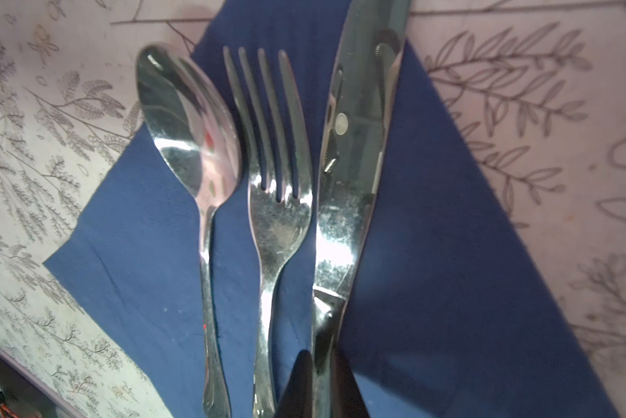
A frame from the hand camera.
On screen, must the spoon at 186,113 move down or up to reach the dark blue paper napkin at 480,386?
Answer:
down
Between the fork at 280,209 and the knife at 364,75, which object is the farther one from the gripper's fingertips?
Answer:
knife
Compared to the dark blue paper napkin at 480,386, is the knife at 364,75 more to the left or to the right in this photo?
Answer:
left
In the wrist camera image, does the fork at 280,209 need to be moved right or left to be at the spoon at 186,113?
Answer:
left
